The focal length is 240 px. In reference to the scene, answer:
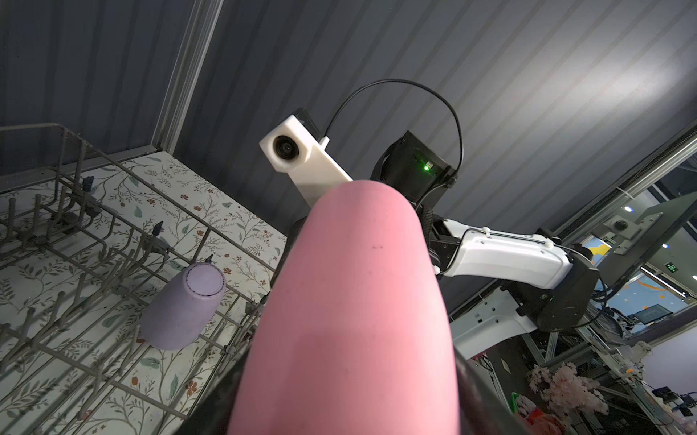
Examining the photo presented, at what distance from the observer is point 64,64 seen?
381mm

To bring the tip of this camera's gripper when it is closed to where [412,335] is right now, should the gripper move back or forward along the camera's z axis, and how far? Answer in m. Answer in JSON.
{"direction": "back", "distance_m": 0.024}

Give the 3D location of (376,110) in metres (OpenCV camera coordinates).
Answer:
(0.070, -0.244, 0.594)

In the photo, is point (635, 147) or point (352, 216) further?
point (635, 147)

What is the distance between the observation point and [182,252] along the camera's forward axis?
48.1cm

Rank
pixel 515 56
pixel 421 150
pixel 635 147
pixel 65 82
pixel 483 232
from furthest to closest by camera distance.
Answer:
pixel 635 147 → pixel 515 56 → pixel 65 82 → pixel 483 232 → pixel 421 150

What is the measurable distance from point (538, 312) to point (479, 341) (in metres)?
0.105

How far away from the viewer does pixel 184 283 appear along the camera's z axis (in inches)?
11.48

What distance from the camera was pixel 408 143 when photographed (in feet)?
0.829

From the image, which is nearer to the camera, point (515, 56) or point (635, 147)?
point (515, 56)

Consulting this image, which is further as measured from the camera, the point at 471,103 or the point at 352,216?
the point at 471,103

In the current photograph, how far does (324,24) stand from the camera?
1.756 ft

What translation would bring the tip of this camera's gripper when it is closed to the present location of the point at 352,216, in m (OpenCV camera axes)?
(0.002, -0.051, 0.012)

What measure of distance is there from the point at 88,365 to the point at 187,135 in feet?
1.803

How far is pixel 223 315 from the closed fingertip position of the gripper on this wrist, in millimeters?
416

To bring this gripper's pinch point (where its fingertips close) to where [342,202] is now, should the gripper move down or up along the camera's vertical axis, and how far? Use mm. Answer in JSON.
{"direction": "up", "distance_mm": 57}

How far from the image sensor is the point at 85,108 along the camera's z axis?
0.451 m

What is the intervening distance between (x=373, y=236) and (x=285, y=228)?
697 millimetres

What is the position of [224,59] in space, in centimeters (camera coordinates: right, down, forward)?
(-29.8, -35.5, 58.7)

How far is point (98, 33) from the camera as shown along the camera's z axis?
0.398 meters

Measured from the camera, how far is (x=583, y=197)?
2.059ft

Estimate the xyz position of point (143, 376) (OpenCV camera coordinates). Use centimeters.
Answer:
(-27.4, 20.1, 32.6)

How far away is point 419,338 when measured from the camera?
0.072 m

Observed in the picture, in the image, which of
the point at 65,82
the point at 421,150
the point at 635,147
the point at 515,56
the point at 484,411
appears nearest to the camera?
the point at 484,411

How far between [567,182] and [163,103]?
3.398 ft

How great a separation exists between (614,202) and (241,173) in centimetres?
97.3

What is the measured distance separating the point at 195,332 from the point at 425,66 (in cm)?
63.6
